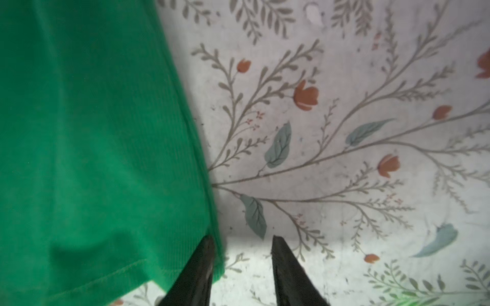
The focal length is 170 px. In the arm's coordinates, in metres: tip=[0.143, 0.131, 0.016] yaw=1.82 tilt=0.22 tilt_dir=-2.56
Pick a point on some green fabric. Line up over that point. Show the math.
Green fabric: at (108, 209)
Where the gripper would land: (242, 233)
Gap right in the picture ≈ -0.072 m
Gap up in the picture ≈ 0.020 m
Picture right, in the arm's axes = (cos(yaw), sin(yaw)) = (cos(1.82), sin(1.82)) = (-0.247, 0.969)
Picture up, in the arm's axes = (-sin(yaw), cos(yaw)) = (-0.969, -0.247)
Move = gap right × picture right + gap up × picture up = -0.072 × (-0.247, 0.969) + 0.020 × (-0.969, -0.247) = (-0.002, -0.075) m
New position = tip + move = (0.143, 0.131) + (-0.002, -0.075) = (0.141, 0.056) m
Distance to move = √((-0.002)² + (-0.075)²) = 0.075 m
Lined up before moving (within 0.02 m)? 0.075 ≥ 0.02, so no
